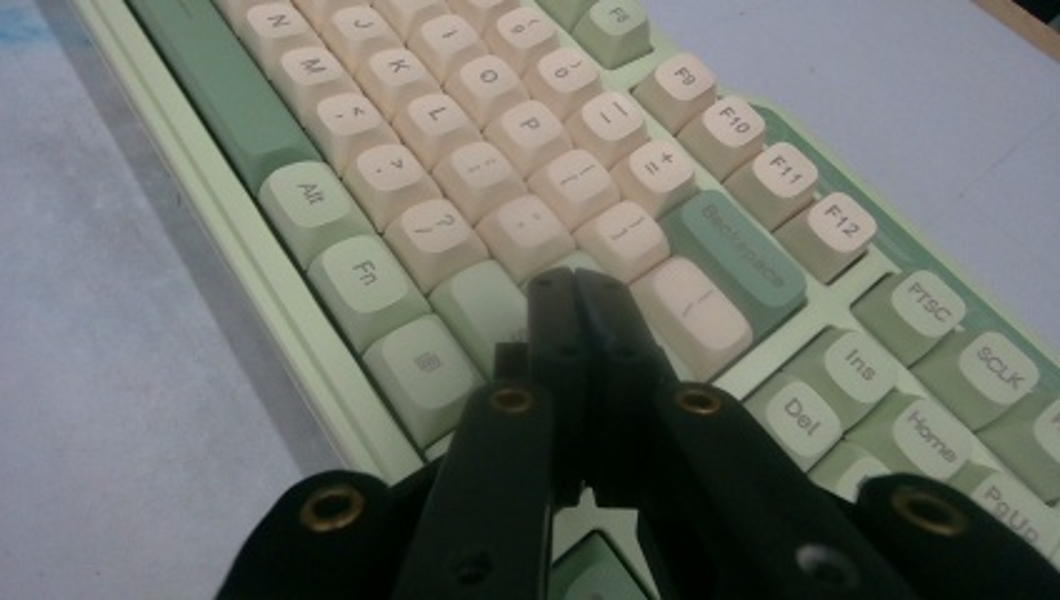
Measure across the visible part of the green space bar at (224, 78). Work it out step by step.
Physical size ≈ 1.7 cm
Edges: (192, 99), (251, 61)
Size in pixels = √((251 − 192)² + (99 − 61)²) = 70 px
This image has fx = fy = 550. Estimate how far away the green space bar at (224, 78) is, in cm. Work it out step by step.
Depth = focal length × physical size ÷ size in pixels = 550 × 1.7 ÷ 70 = 13.4 cm
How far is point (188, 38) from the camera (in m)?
0.135
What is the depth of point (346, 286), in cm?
11.0
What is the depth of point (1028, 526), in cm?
10.6
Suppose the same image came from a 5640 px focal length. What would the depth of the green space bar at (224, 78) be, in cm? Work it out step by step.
Depth = focal length × physical size ÷ size in pixels = 5640 × 1.7 ÷ 70 = 137.0 cm
